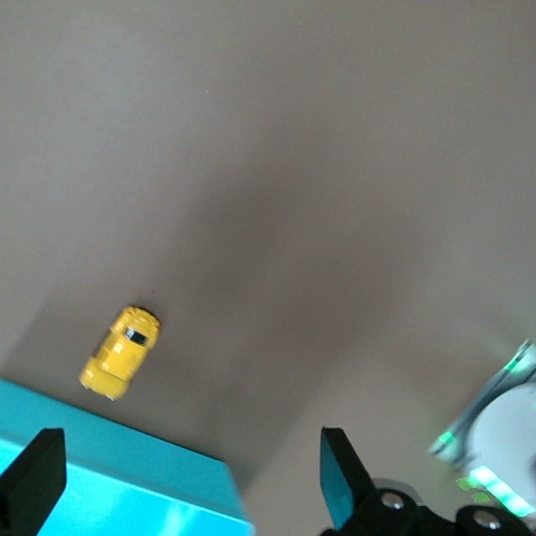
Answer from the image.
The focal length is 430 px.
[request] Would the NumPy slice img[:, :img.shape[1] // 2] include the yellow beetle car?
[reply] yes
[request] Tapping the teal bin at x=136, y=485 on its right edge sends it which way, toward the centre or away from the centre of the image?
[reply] away from the centre
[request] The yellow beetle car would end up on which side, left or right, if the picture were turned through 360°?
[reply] left
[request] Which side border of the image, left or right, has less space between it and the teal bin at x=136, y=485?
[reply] left
